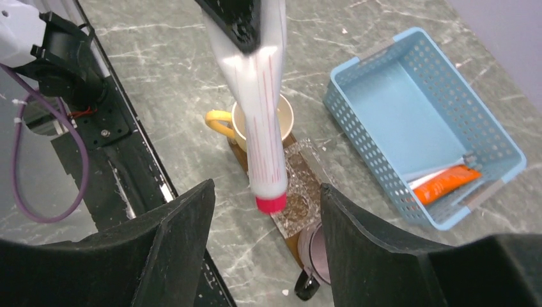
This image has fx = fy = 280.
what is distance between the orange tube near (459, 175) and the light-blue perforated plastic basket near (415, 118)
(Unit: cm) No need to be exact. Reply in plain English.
I'd say 13 centimeters.
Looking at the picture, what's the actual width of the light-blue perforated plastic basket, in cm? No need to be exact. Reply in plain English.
About 29 centimeters, judging by the image.
